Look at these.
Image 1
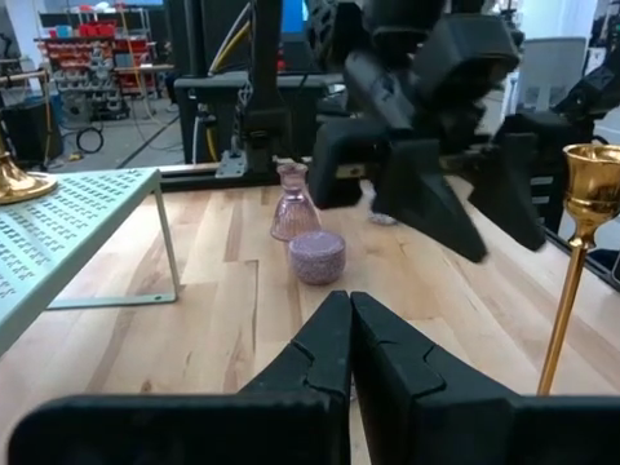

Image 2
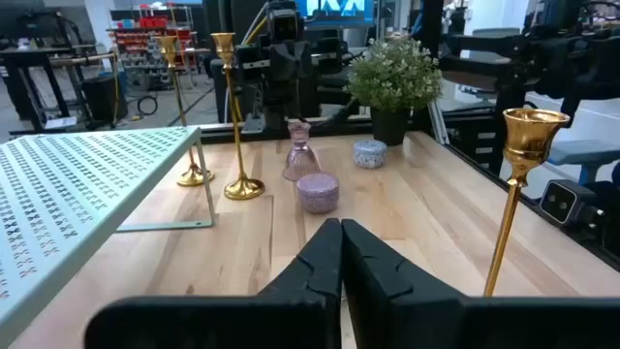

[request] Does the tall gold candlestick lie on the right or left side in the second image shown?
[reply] right
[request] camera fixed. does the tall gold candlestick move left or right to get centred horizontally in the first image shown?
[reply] right
